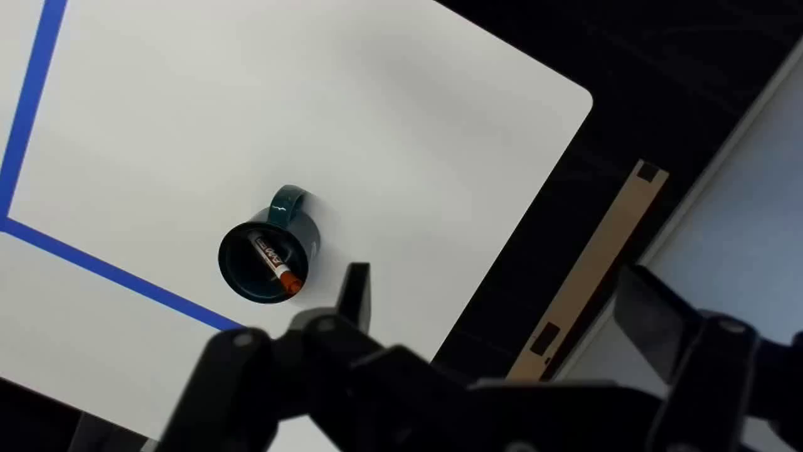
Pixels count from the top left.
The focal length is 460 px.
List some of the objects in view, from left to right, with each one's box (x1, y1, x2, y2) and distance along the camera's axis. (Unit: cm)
1. dark green mug: [218, 185, 320, 303]; 52.1 cm
2. orange and white marker: [248, 231, 303, 295]; 52.3 cm
3. wooden strip: [508, 160, 668, 380]; 141.5 cm

